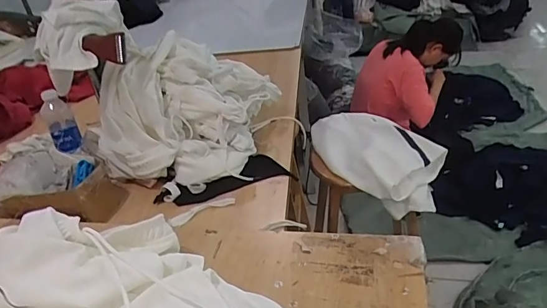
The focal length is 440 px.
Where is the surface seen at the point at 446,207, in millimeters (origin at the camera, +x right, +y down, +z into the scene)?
(680, 212, 1730)

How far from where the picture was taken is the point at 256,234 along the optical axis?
708 mm

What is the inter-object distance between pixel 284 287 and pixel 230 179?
338 mm

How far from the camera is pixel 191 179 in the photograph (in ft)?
3.001

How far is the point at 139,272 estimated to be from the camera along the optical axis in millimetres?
547

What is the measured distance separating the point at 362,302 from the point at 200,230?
0.967 ft

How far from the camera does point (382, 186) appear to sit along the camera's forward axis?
101.5 cm

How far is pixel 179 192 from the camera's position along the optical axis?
88.0 centimetres

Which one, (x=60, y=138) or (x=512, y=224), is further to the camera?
(x=512, y=224)

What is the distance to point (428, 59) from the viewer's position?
6.245 feet

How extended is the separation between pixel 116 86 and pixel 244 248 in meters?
0.466

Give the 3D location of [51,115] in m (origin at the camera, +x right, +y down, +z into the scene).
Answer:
(-0.472, -0.081, 0.934)

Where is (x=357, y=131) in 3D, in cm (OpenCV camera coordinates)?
(22.5, -6.1, 118.2)

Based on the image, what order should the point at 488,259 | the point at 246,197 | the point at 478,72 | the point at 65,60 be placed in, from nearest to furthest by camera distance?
1. the point at 65,60
2. the point at 246,197
3. the point at 488,259
4. the point at 478,72

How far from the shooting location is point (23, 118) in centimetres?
125.2

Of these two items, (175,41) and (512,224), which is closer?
(175,41)

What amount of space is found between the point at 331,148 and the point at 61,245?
28.53 inches

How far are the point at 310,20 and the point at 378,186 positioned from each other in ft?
4.488

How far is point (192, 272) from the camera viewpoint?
1.760ft

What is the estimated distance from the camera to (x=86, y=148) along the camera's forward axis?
0.996m

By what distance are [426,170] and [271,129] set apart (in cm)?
39.2

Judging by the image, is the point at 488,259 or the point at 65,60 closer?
the point at 65,60

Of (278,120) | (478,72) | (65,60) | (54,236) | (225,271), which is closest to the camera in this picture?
(54,236)
